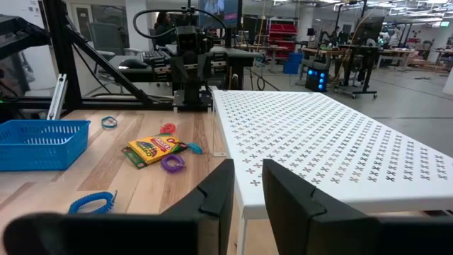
Query: Approach-axis distance from fingertips to the flat crayon box near (152, 149), please.
Result: 31.8 centimeters.
Query: which way to nudge the arm for the flat crayon box near (152, 149), left or right
Result: Left.
